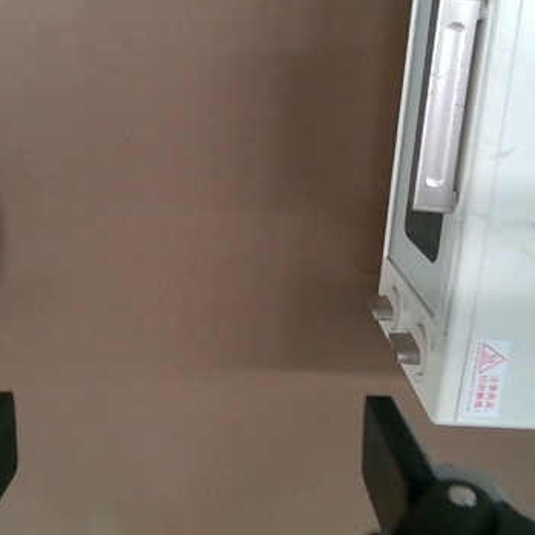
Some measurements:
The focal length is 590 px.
Please give the horizontal and the vertical move that line up the jaws with the silver bar handle near (449, 100). Answer in a sentence.
Answer:
Aiming the tool tip at the silver bar handle near (449, 100) without moving forward requires 136 mm to the right and 82 mm up.
How far should I advance the hand so its fingertips are level with the silver bar handle near (449, 100)? Answer in a sentence.
Answer:
The approach-axis offset between the TCP and the silver bar handle near (449, 100) is 212 mm.
